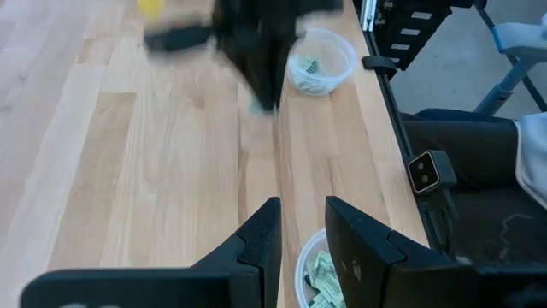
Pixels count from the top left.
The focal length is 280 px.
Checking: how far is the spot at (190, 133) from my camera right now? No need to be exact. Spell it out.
thirty-six centimetres
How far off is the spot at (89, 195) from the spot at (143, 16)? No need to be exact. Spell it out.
thirty-one centimetres
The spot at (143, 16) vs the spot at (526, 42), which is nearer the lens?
the spot at (143, 16)
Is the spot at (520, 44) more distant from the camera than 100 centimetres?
no
